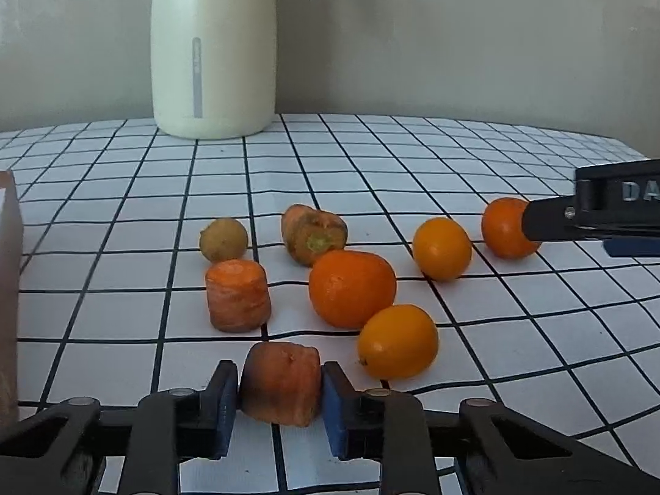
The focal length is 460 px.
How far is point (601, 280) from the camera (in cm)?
25.1
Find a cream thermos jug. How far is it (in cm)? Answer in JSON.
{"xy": [214, 19], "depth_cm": 38.6}
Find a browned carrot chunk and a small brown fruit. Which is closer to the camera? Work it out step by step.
Browned carrot chunk: at (281, 389), depth ≈ 13.6 cm
Small brown fruit: at (223, 240), depth ≈ 24.4 cm
Compare the depths: 13.6 < 24.4
Closer to the camera: browned carrot chunk
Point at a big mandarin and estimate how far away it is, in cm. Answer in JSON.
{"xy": [351, 289], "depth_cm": 19.6}
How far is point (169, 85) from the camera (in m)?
0.424
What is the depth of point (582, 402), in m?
0.167
